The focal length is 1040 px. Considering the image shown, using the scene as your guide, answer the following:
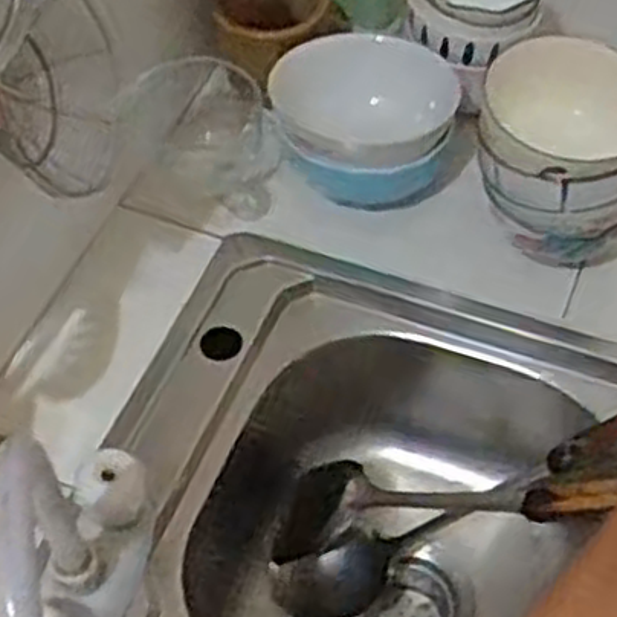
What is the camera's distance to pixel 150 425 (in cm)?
73.9

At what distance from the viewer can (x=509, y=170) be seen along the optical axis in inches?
28.02

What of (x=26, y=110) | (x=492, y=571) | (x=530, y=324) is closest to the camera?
(x=26, y=110)

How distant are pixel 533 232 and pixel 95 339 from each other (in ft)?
1.09

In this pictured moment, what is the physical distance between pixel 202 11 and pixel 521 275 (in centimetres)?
33.4

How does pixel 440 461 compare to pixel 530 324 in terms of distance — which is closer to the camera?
pixel 530 324

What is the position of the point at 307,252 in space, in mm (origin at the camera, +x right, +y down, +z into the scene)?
(0, -43, 820)

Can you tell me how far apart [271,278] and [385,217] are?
0.378 ft

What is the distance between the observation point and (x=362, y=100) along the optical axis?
842 mm

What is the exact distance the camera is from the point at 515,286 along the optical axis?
87.3 cm

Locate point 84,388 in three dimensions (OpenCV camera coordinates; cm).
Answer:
(-16.3, 5.9, 76.9)

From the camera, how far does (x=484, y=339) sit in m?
0.77

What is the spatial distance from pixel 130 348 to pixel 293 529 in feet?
0.64

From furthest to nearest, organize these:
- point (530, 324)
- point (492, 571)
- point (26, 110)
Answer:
point (492, 571) > point (530, 324) > point (26, 110)

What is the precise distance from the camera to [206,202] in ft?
2.70

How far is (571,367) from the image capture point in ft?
2.48

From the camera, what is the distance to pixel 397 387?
2.656ft

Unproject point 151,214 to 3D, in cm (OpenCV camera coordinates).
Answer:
(-12.5, -7.5, 85.2)

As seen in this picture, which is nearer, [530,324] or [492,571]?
[530,324]

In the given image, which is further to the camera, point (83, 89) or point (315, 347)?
point (315, 347)

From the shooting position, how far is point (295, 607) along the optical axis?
0.81 m

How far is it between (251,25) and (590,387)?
1.284ft

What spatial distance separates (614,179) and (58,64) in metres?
0.38
